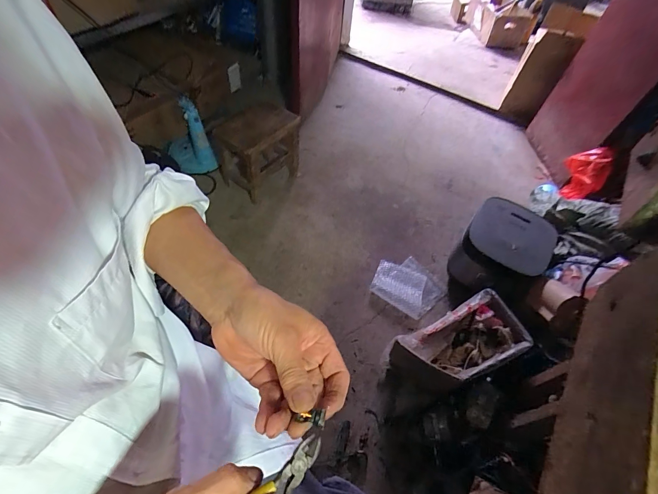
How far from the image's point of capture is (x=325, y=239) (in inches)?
48.73

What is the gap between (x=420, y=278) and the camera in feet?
3.937

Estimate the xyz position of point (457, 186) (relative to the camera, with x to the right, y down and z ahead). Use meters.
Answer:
(0.574, -0.269, 1.494)

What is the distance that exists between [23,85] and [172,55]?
120.8 centimetres

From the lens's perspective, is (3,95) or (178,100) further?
(178,100)

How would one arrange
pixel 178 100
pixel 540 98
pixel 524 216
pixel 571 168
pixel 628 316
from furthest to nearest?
pixel 540 98 → pixel 571 168 → pixel 178 100 → pixel 524 216 → pixel 628 316

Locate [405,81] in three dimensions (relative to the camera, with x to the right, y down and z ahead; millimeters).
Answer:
(453, -976, 1974)

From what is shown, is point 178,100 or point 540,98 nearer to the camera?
point 178,100

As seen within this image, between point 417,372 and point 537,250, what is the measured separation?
1.656 feet

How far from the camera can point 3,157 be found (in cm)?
17.8

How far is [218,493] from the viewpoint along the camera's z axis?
0.210 meters

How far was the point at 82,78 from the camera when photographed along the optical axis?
256 millimetres

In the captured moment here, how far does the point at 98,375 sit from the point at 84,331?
1.88 inches

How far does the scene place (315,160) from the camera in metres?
1.371

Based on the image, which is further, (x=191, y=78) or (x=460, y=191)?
(x=460, y=191)

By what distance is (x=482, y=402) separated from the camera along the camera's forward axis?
84.2 cm

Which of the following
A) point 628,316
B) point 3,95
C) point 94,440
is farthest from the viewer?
point 628,316

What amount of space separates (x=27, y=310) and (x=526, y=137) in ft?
7.064

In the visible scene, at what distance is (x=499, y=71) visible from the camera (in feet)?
7.412

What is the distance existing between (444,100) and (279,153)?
1.149 meters

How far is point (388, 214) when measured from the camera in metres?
1.365

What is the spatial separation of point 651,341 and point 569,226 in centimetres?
102.9

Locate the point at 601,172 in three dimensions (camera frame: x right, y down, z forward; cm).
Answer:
(108.0, -29.6, 132.1)
